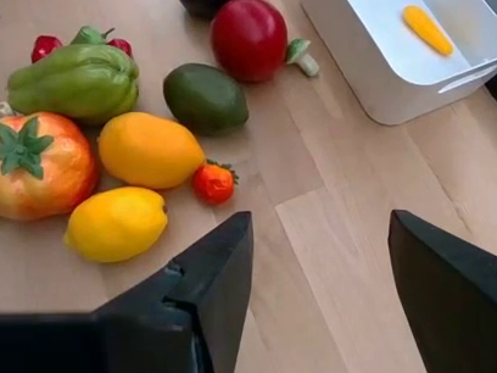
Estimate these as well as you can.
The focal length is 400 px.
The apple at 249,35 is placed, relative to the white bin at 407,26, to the left in this shot.
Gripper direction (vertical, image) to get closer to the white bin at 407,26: up.
